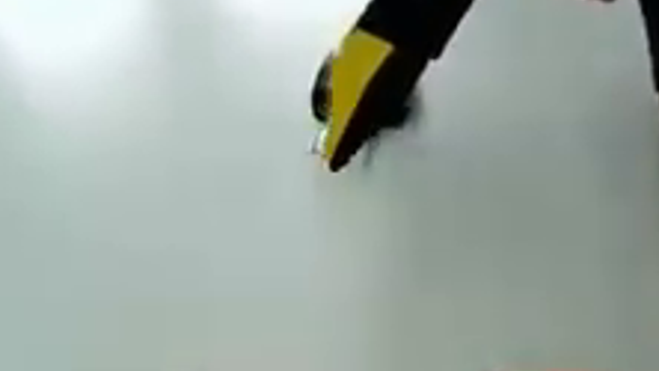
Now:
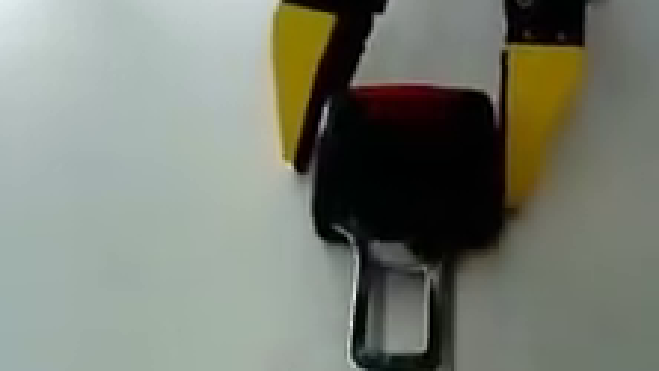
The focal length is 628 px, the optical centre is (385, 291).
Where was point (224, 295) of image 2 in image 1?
[190, 307]
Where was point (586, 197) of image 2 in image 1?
[459, 266]
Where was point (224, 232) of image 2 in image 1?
[201, 266]
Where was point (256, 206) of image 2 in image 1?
[227, 251]
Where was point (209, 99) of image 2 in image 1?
[216, 172]
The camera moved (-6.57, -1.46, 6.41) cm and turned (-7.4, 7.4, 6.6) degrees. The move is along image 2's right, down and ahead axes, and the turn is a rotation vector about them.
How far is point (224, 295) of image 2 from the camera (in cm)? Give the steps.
Match in image 1: (190, 307)
Lens distortion: too large to triangulate
Depth by eye ~ 16.8 cm
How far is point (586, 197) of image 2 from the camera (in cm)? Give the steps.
Match in image 1: (459, 266)
Lens distortion: too large to triangulate
Depth by eye ~ 18.1 cm
